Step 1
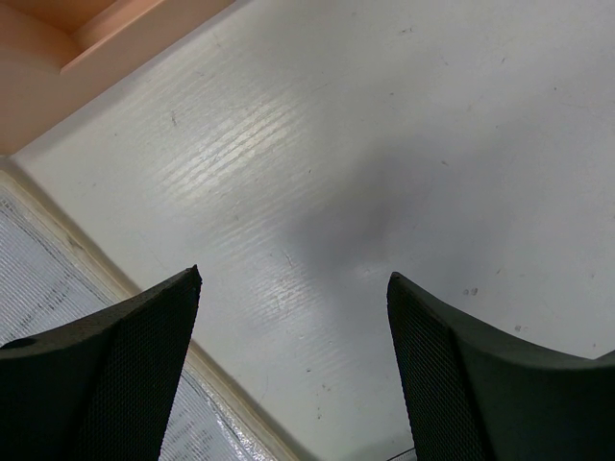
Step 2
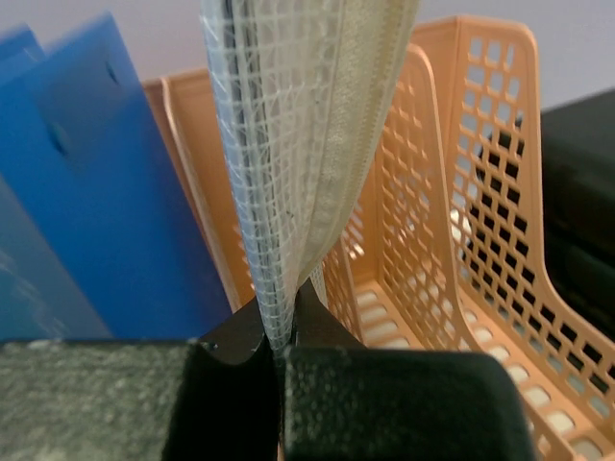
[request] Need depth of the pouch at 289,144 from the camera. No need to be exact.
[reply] 81 millimeters
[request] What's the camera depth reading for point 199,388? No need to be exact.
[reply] 40 millimeters
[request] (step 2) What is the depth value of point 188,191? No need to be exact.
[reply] 266 millimeters
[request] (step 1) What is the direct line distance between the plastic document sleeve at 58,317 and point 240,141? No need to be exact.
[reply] 171 millimeters
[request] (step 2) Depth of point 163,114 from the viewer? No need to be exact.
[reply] 260 millimeters
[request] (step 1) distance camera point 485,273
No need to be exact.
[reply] 235 millimeters
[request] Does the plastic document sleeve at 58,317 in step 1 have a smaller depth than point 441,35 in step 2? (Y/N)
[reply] Y
